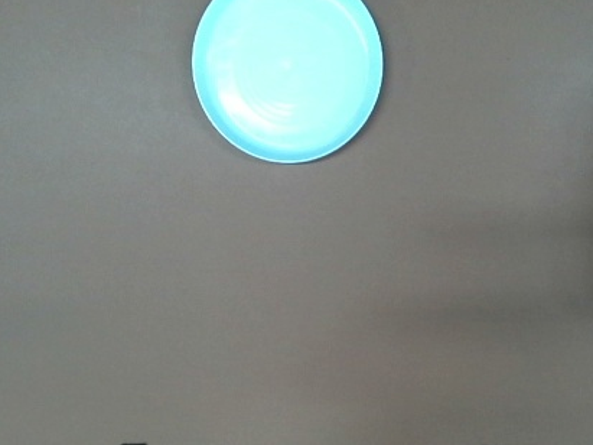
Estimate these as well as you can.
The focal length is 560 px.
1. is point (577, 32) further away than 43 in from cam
No
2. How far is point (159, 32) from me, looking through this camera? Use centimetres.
I'd estimate 58.3 cm.
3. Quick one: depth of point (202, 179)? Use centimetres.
About 59.6 cm.
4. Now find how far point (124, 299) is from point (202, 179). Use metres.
About 0.157 m apart.
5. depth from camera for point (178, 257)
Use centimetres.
Around 60.8 cm.
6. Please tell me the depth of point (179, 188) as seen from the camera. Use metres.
Somewhere near 0.599 m.
